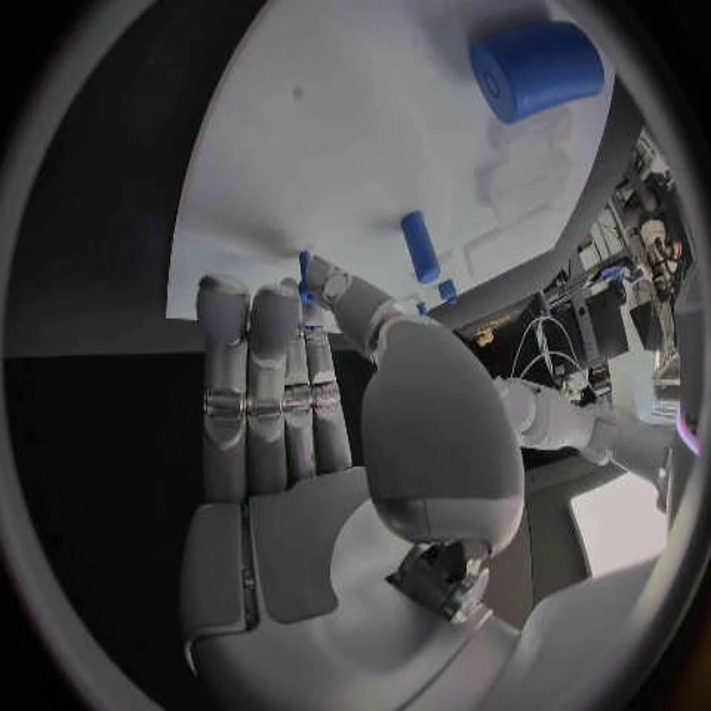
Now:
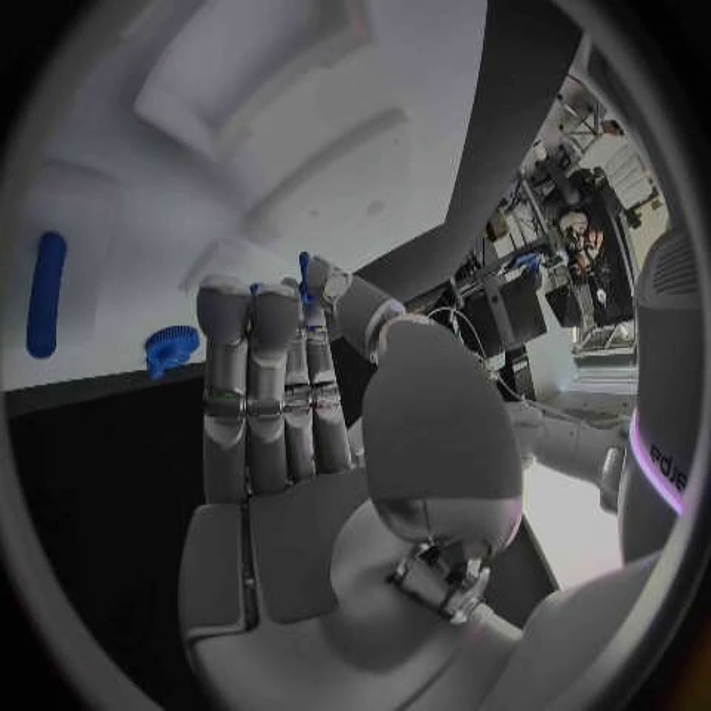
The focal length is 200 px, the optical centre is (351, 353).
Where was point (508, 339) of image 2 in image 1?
[593, 356]
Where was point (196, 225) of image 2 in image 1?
[451, 239]
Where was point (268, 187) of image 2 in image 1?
[489, 229]
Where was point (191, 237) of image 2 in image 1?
[444, 244]
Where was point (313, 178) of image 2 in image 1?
[507, 228]
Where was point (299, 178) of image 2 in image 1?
[502, 227]
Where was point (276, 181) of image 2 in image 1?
[493, 227]
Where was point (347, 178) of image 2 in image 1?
[519, 228]
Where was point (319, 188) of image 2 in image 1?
[506, 232]
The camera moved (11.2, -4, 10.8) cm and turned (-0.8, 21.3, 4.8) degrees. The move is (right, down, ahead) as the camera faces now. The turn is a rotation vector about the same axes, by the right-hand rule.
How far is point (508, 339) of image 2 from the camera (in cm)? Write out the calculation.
Same point in image 1: (593, 356)
Lens distortion: too large to triangulate
Depth by eye ~ 91.3 cm
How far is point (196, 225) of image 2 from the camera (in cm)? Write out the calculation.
Same point in image 1: (451, 239)
Lens distortion: too large to triangulate
Depth by eye ~ 8.6 cm
